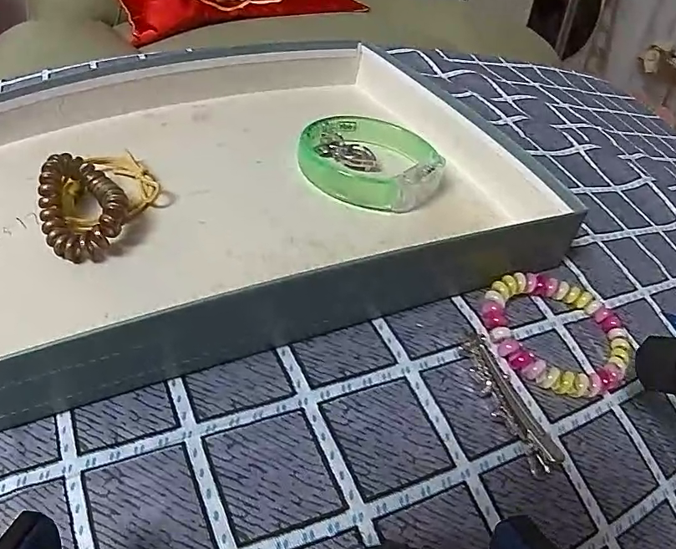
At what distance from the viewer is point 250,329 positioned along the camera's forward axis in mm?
164

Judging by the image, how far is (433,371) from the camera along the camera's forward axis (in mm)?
182

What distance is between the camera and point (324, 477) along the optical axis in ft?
0.48

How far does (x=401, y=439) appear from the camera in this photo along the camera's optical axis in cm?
16.0

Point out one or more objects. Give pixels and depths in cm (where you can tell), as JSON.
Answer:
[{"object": "yellow cord", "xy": [84, 207]}, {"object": "translucent green bangle", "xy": [370, 163]}, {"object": "thin silver hair clip", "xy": [515, 401], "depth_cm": 17.0}, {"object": "grey checked tablecloth", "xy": [185, 483], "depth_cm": 13.7}]

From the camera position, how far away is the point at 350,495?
5.61 inches

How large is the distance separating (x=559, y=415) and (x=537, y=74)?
43.8cm

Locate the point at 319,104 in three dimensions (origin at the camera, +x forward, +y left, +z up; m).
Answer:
(0.329, 0.010, 0.113)

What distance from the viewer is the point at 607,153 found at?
37.1 cm

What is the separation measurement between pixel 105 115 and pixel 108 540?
0.26m

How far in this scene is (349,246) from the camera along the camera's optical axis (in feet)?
0.72

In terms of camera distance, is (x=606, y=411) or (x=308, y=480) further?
(x=606, y=411)

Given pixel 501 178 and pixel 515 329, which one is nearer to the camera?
pixel 515 329

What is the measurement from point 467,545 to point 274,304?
0.10m

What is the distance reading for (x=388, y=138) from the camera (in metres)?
0.29

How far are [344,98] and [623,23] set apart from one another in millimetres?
2389

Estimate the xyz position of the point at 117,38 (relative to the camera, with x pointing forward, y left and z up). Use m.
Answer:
(0.699, 0.326, 0.387)
